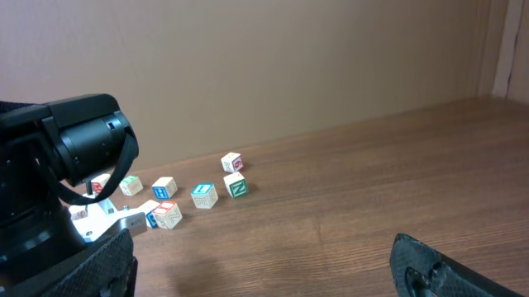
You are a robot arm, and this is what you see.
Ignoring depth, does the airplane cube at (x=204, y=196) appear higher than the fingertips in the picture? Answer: yes
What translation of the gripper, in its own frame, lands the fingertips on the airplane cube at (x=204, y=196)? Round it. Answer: 0.10 m left; 0.18 m down; 0.29 m forward
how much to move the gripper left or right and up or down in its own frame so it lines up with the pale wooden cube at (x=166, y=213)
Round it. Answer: 0.15 m left; 0.19 m down
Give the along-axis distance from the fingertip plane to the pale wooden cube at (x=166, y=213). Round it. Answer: 0.26 m
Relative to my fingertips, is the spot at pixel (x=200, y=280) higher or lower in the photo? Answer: lower
